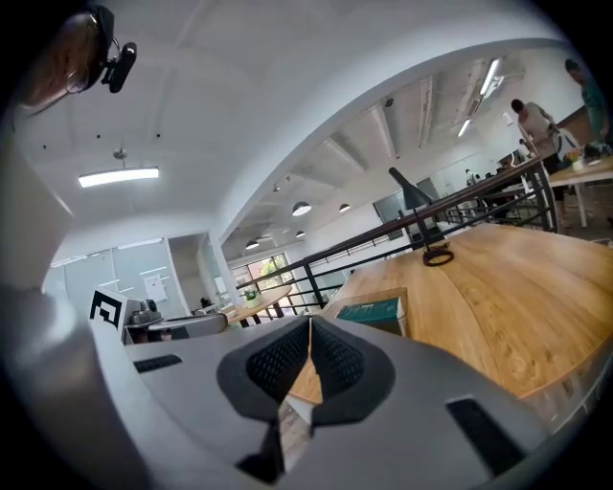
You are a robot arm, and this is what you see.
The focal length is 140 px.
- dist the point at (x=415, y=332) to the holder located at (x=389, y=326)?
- 9 centimetres
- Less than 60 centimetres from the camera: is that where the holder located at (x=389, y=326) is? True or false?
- True
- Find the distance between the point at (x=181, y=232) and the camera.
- 253 centimetres
